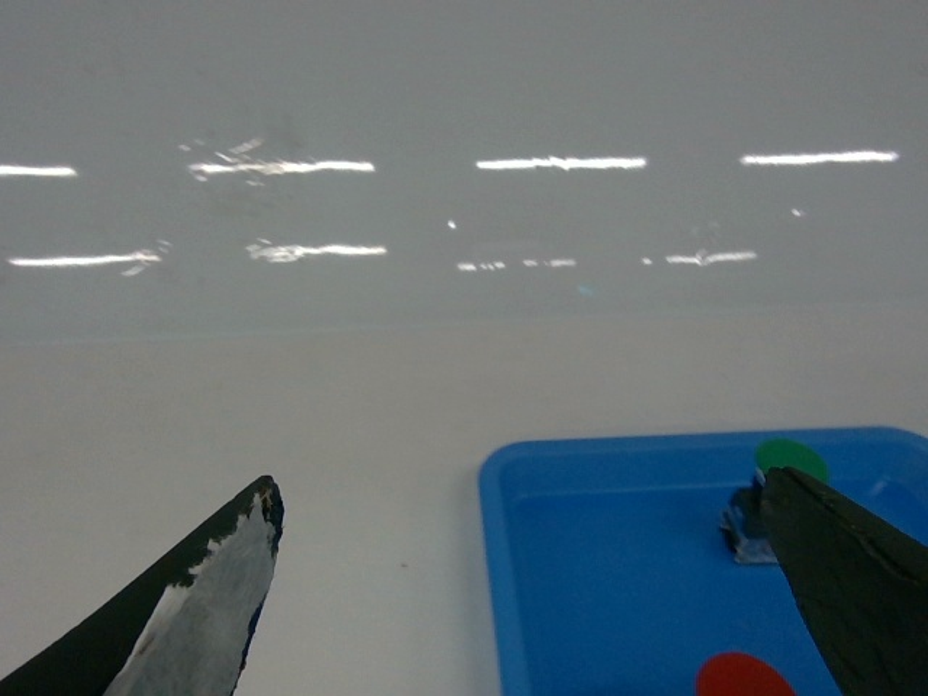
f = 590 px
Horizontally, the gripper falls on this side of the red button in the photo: left
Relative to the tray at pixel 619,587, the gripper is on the left.
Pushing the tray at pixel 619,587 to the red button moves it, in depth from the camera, closer
